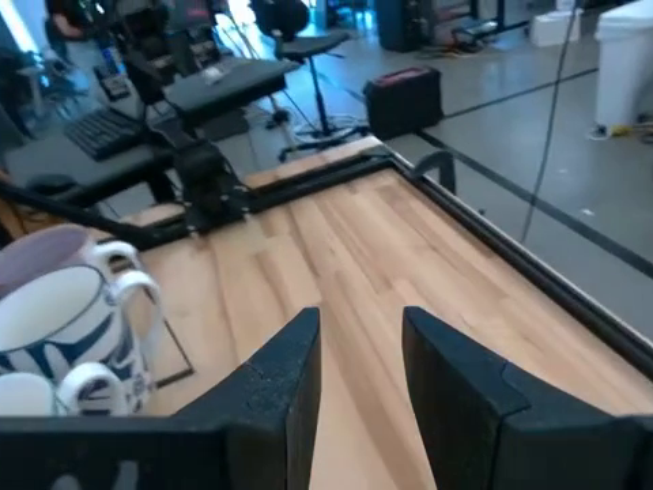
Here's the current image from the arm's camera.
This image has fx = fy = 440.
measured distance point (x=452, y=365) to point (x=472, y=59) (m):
4.86
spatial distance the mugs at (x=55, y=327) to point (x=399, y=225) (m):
0.56
